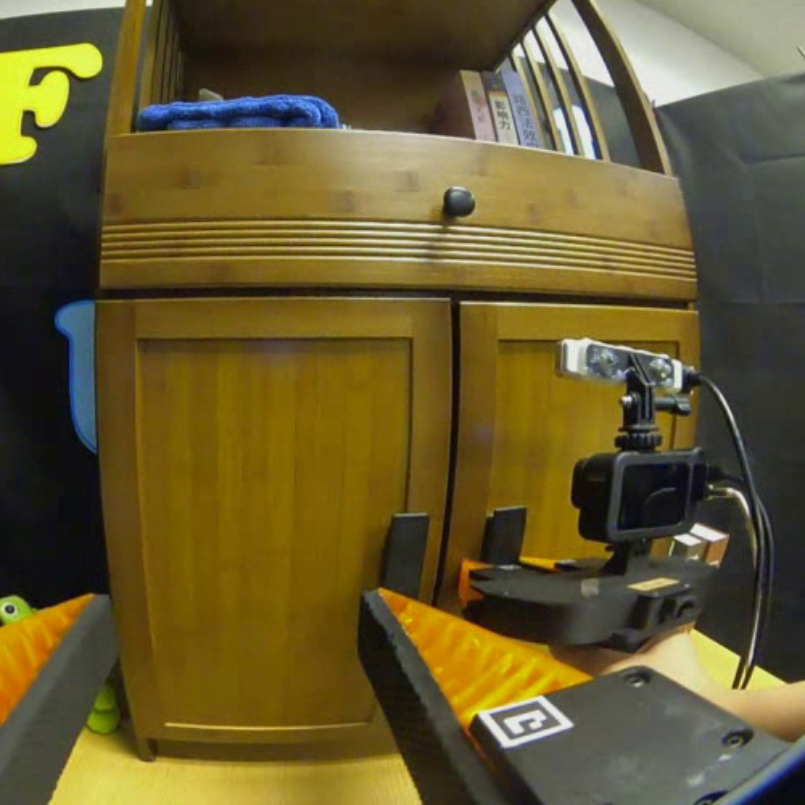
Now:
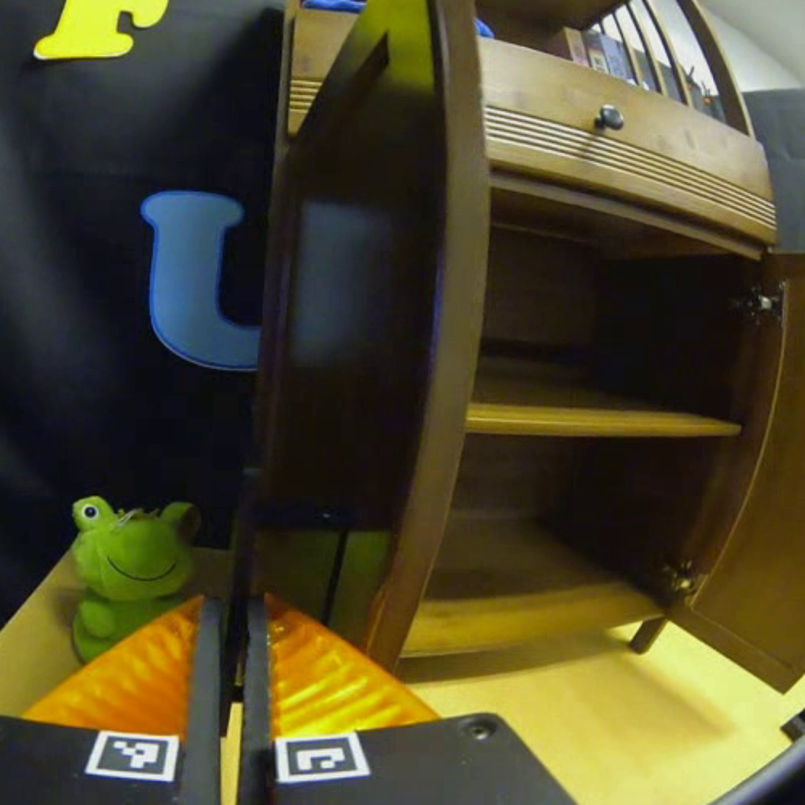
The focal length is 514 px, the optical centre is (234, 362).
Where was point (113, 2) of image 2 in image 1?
[17, 100]
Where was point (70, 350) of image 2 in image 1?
[5, 452]
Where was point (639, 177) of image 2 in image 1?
[502, 264]
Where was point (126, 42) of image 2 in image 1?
[30, 146]
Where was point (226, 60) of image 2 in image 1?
hidden
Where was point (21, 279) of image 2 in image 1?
out of view
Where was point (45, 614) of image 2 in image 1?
out of view
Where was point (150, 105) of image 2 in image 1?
[58, 210]
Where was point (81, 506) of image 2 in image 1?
[2, 604]
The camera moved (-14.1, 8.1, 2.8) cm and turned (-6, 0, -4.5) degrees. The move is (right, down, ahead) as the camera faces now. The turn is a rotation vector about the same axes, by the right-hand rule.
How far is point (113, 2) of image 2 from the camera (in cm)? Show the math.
Match in image 1: (17, 100)
Lens distortion: too large to triangulate
Depth ≈ 70.8 cm
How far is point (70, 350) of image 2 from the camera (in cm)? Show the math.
Match in image 1: (5, 452)
Lens distortion: too large to triangulate
Depth ≈ 80.1 cm
